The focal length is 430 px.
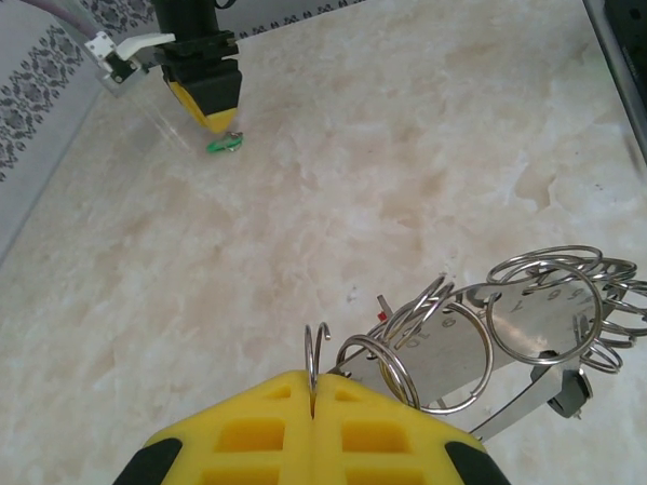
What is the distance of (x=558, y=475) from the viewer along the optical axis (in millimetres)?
233

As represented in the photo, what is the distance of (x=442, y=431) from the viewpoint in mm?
68

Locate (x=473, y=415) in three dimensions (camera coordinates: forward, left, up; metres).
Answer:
(0.263, -0.092, -0.106)

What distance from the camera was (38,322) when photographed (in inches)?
17.89

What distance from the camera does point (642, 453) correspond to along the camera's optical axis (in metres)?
0.227

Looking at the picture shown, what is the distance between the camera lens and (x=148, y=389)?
1.170ft

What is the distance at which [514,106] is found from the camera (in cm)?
38.3

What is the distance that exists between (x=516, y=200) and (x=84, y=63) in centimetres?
76.6

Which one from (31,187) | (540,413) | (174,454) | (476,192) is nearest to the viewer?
(174,454)

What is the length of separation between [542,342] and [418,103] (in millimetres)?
346

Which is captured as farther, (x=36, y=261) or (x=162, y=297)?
(x=36, y=261)

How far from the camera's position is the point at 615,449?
0.759 feet

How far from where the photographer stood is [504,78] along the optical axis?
405 mm

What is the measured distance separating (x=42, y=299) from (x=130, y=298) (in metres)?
0.135

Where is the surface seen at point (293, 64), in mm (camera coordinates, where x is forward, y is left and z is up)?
(550, 40, 232)

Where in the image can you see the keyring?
(458, 362)

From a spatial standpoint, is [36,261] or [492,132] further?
[36,261]

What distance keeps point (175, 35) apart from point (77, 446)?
376mm
